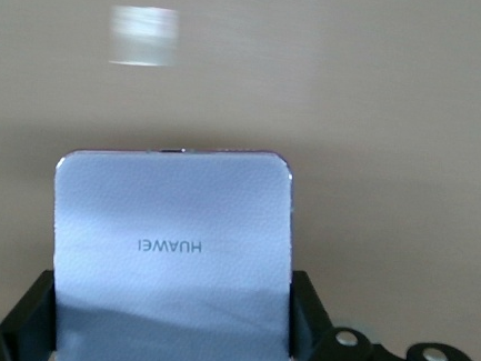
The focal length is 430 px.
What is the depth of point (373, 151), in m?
0.231
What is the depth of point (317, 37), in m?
0.226
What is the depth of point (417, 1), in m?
0.224
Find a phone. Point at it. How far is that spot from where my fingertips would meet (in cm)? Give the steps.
Where the fingertips would meet: at (174, 285), depth: about 16.4 cm
Phone: at (173, 239), depth: about 13.0 cm
Ahead = object depth - fingertip depth = 13.0 - 16.4 = -3.4 cm
Right of the fingertips: about 0.2 cm
Down from the fingertips: about -2.7 cm
Straight-line distance = sqrt(ahead^2 + right^2 + down^2) = sqrt((-3.4)^2 + 0.2^2 + (-2.7)^2) = 4.3 cm
